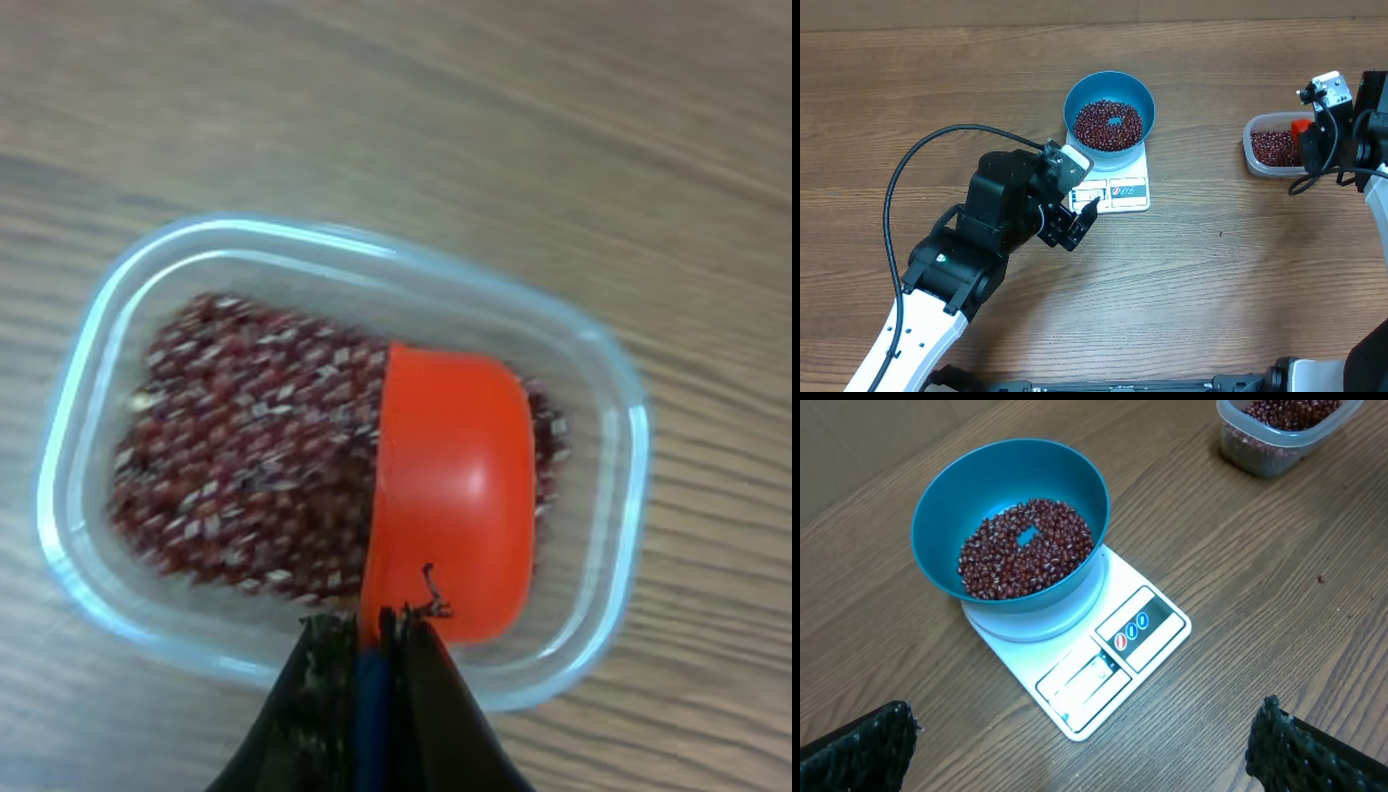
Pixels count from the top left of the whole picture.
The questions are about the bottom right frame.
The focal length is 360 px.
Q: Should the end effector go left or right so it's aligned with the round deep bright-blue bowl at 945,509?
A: Left for the round deep bright-blue bowl at 945,509.
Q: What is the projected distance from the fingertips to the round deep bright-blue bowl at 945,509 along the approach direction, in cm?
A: 26.0 centimetres along the approach axis.
